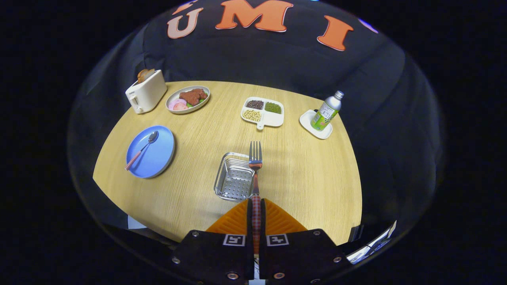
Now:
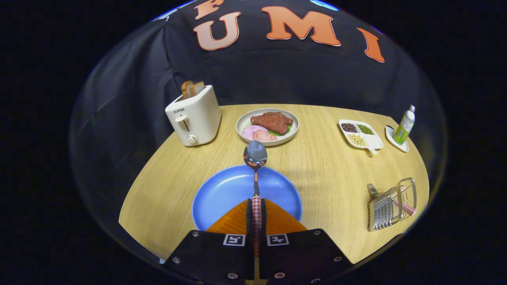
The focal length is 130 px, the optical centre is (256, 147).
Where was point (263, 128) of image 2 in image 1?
[184, 100]
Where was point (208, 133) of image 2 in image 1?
[149, 105]
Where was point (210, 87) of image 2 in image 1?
[159, 72]
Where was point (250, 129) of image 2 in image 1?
[175, 101]
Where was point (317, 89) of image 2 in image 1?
[251, 69]
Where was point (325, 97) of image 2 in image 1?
[259, 77]
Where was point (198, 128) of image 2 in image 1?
[143, 102]
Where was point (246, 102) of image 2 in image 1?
[194, 77]
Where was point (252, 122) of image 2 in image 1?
[179, 97]
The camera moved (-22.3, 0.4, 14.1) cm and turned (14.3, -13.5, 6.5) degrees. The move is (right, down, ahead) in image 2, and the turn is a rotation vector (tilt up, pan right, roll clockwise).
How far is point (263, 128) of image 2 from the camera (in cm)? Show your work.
Match in image 1: (184, 100)
Lens distortion: too large to triangulate
Depth by eye ~ 39.9 cm
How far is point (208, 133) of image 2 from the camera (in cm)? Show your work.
Match in image 1: (149, 105)
Lens distortion: too large to triangulate
Depth by eye ~ 37.2 cm
